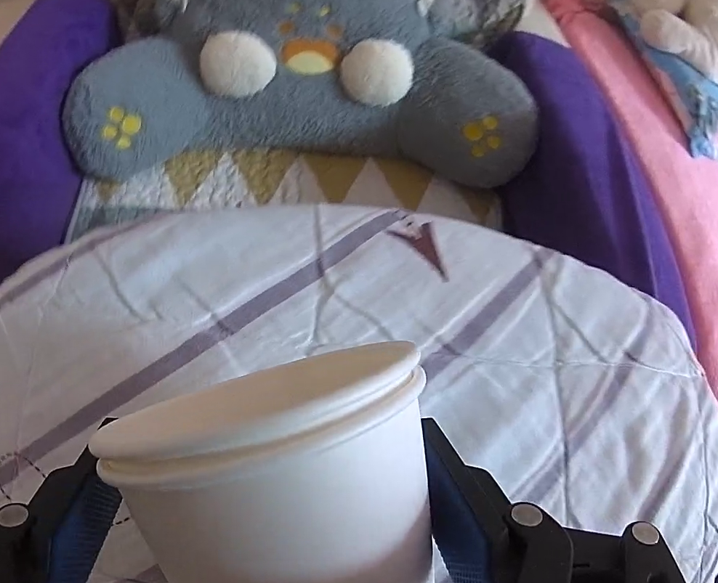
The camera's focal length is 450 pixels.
Question: Say whether the point at (434, 307) is located less than 300 mm from the camera that shot this.
Answer: Yes.

Question: Depth-wise, the point at (316, 318) or the point at (340, 24): which comes first?
Answer: The point at (316, 318).

Question: Estimate depth: the point at (543, 543).
Answer: 68 mm.

Question: Is the point at (495, 408) or the point at (588, 215) the nearer one?
Answer: The point at (495, 408).

Question: What's the depth to the point at (472, 186)?
Answer: 657 mm.

